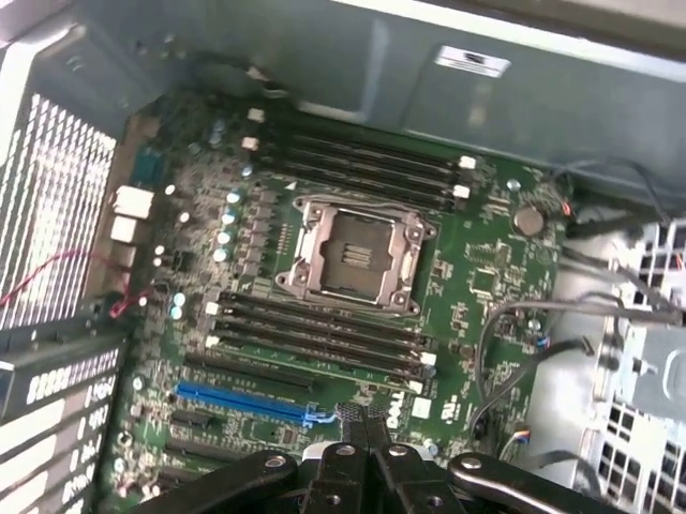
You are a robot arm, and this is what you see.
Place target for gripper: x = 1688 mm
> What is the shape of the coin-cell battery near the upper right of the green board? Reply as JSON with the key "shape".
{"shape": "round"}
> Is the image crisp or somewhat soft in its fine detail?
The image is somewhat soft, with the fine detail a little blurred.
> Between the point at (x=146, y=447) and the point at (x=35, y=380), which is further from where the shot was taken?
the point at (x=146, y=447)
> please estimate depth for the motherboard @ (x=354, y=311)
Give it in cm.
29.6 cm
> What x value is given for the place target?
The place target's x value is 1688 mm.
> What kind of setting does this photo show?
It shows the inside of an open computer case.
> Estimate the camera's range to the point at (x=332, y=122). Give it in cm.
30.0 cm
